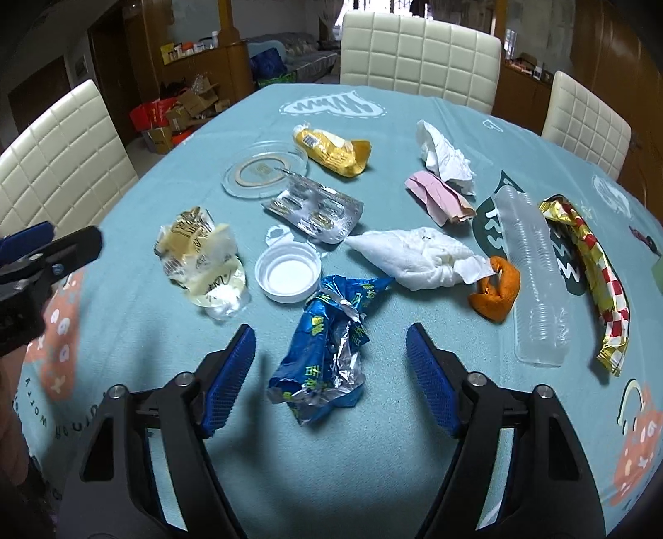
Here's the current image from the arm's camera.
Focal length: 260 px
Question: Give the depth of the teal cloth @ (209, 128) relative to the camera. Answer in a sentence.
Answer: It's roughly 32.1 cm from the lens.

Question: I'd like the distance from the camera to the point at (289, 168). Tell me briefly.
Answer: 23.1 cm or so.

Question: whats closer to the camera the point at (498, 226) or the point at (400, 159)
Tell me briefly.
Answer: The point at (498, 226), I think.

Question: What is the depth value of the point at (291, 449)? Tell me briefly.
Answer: Somewhere near 10.0 cm.

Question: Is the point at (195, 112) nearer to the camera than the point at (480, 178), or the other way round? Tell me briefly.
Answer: The point at (480, 178), it seems.

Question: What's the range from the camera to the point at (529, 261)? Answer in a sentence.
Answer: The camera is 14.3 cm from the point at (529, 261).

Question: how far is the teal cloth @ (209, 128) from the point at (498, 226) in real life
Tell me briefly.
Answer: About 40.0 cm.

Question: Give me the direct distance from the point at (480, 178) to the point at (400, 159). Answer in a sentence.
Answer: My estimate is 9.2 cm.

